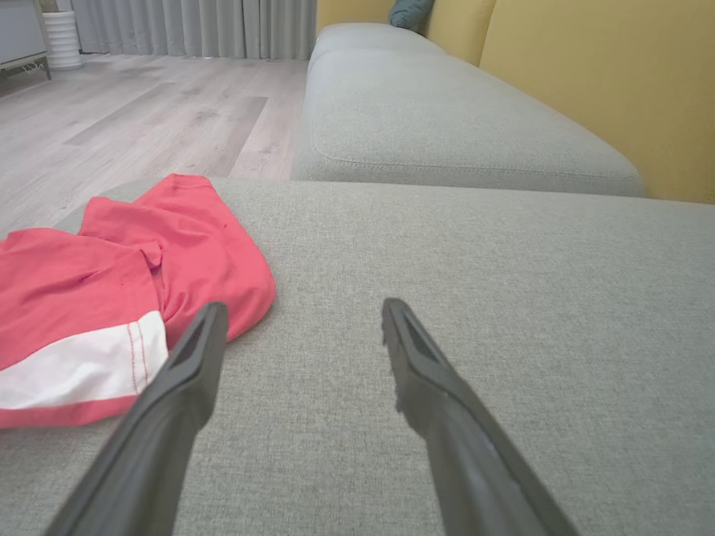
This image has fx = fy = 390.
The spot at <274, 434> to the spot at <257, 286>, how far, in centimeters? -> 8.7
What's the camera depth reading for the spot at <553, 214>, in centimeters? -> 39.4
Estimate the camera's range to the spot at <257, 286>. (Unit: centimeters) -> 23.0
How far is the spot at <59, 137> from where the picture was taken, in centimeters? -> 146.9
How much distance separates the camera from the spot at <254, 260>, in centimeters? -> 25.8
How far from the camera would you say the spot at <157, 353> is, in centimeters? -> 18.1
